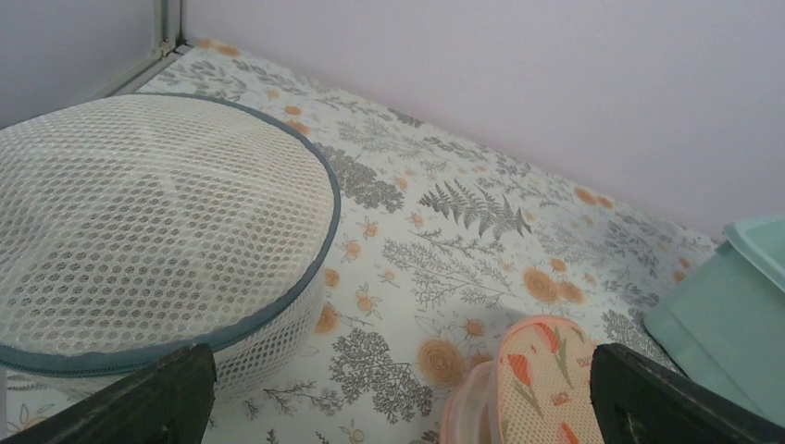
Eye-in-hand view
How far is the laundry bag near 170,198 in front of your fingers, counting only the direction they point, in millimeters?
76 millimeters
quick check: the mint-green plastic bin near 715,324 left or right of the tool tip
right
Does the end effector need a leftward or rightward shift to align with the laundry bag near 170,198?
left
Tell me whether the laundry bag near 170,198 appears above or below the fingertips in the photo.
above
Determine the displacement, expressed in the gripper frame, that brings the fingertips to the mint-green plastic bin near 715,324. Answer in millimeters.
303 millimeters to the right / 179 millimeters down / 235 millimeters forward
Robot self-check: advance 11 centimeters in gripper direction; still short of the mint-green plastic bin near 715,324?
yes
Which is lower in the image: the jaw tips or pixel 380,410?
pixel 380,410
